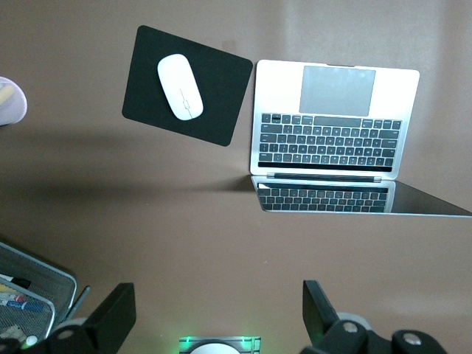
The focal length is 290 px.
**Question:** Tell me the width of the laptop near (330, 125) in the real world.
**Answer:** It measures about 30.2 cm.

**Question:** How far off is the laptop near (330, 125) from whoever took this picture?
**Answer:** Its depth is about 54.3 cm.

